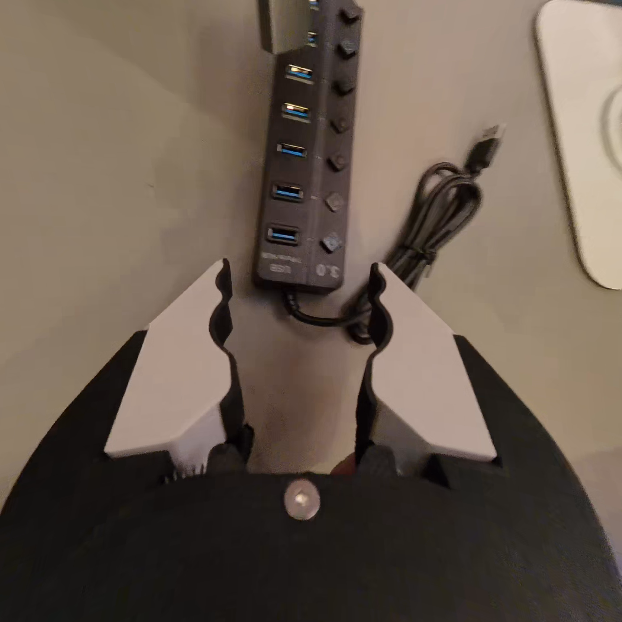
[request] Can you see whether the spot at (337, 64) or the spot at (212, 295) is farther from the camera?
[reply] the spot at (337, 64)
[request] Taking 10cm as the threshold, is the spot at (180, 486) beyond it from the camera? Reply YES or NO.
[reply] NO
[request] Along the viewing direction, how far away is the spot at (31, 172)?
[reply] 13.5cm
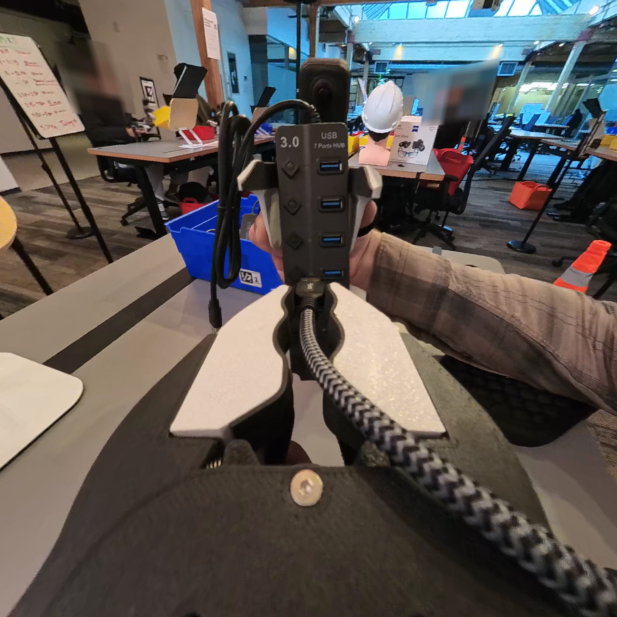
[request] Can you see whether the spot at (48, 463) or the spot at (25, 191) is farther from the camera?
[reply] the spot at (25, 191)
[request] Taking 20cm as the threshold, is the spot at (400, 311) beyond it from the camera? Reply YES or NO.
[reply] YES
[request] Along the viewing direction, how far away is the spot at (126, 224)?
[reply] 268.9cm
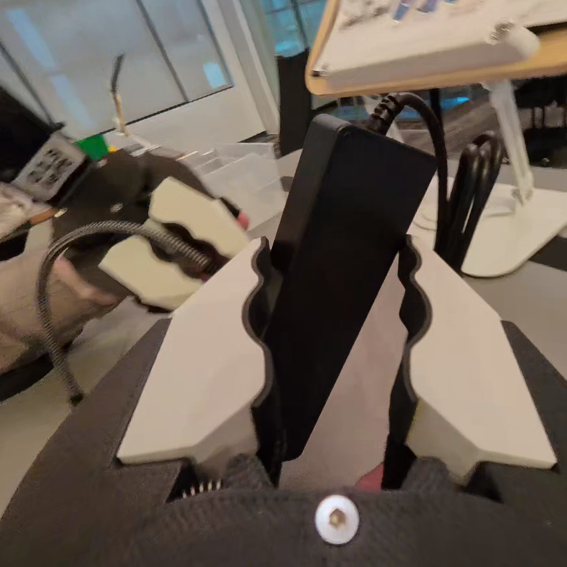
[request] Can you see whether the spot at (322, 254) or the spot at (556, 312) is farther from the camera?
[reply] the spot at (556, 312)
[request] Taking 5cm as the threshold, is the spot at (313, 168) beyond it from the camera? Reply YES or NO.
[reply] YES
[request] Along the viewing direction, how far away is the spot at (448, 258)?
[reply] 13.7cm
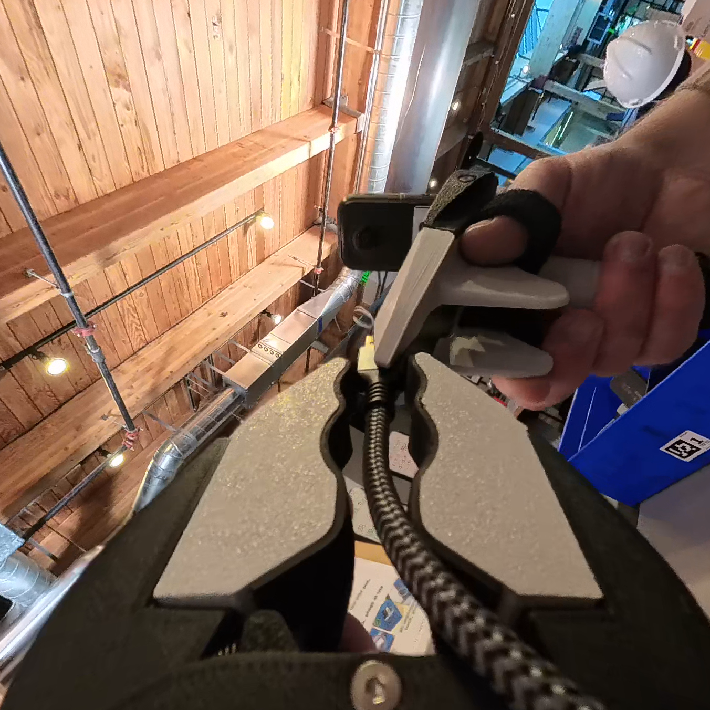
[request] Can you see whether the spot at (361, 112) or the spot at (49, 473) is farther from the camera?
[reply] the spot at (361, 112)
[request] Taking 5cm as the threshold, is the spot at (415, 554) beyond it from the camera? Reply YES or NO.
[reply] YES
[request] Along the viewing direction, how far away is the spot at (124, 122)?
[reply] 268.0cm
